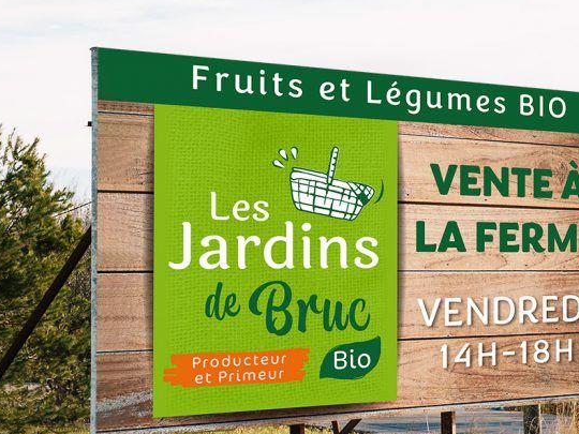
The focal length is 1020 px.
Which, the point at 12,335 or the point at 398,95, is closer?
the point at 398,95

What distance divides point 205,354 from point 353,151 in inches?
70.4

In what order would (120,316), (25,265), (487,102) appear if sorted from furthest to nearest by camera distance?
(25,265), (487,102), (120,316)

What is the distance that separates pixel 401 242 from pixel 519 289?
1156mm

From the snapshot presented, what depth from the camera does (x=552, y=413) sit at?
12.9 meters

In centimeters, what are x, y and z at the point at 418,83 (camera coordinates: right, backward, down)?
(96, -754, -99)

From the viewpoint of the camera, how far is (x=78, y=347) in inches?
432

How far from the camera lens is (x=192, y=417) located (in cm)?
676

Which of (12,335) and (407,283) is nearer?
(407,283)

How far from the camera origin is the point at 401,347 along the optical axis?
7.41 m

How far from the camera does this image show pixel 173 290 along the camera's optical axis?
674 cm

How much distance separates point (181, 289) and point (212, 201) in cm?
62

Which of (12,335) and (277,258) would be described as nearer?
(277,258)

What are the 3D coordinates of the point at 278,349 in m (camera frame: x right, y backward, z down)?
(-0.08, -7.02, 0.92)

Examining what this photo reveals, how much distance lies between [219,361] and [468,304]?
2030 millimetres

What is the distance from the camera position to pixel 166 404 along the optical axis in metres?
6.69

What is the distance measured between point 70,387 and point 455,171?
18.0ft

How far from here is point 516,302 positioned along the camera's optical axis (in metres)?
7.87

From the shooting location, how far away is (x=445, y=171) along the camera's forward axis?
24.9 ft

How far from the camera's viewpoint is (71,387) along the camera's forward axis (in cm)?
1112

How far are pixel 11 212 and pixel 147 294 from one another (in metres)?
4.75

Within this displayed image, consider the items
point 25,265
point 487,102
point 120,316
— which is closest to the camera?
point 120,316

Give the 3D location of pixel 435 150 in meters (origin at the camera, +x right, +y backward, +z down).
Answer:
(1.09, -7.57, -0.50)
